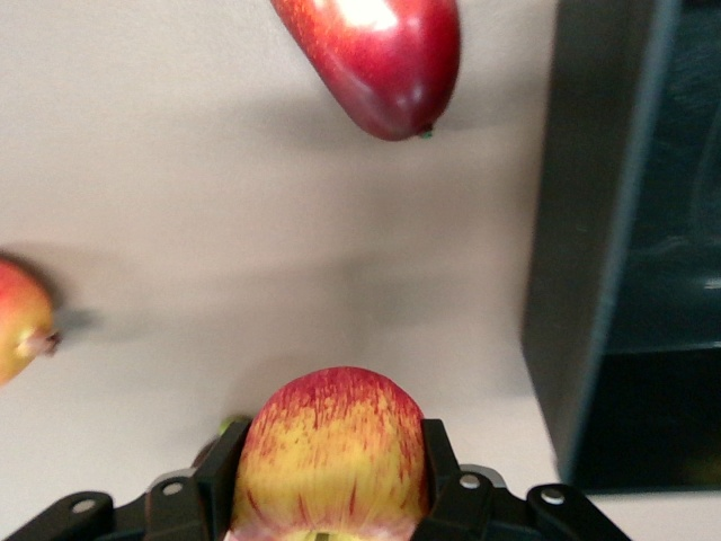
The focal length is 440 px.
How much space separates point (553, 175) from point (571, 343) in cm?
8.5

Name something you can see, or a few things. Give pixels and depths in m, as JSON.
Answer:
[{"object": "apple", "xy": [331, 451], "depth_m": 0.123}, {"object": "box wall", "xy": [597, 247], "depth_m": 0.167}]

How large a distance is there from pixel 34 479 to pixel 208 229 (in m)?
0.303

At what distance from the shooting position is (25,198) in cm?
24.9

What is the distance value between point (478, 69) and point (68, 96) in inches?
8.26

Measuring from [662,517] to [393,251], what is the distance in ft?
1.205

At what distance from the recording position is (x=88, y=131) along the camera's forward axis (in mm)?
231

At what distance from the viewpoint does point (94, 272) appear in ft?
0.894

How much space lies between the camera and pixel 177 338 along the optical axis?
29.8 cm

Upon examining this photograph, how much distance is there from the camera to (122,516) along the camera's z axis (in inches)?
4.22

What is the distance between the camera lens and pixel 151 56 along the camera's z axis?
0.214 m

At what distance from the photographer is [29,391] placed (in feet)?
1.063

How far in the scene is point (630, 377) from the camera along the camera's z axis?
0.283 metres

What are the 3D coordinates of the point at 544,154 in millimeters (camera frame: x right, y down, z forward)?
(98, -65, 236)

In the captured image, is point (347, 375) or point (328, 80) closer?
point (347, 375)

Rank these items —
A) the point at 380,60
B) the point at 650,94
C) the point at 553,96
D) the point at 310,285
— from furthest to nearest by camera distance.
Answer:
the point at 310,285 > the point at 553,96 > the point at 380,60 > the point at 650,94

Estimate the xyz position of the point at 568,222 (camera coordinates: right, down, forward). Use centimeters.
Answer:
(9.4, -2.4, 19.9)

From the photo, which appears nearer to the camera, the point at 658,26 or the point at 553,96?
the point at 658,26
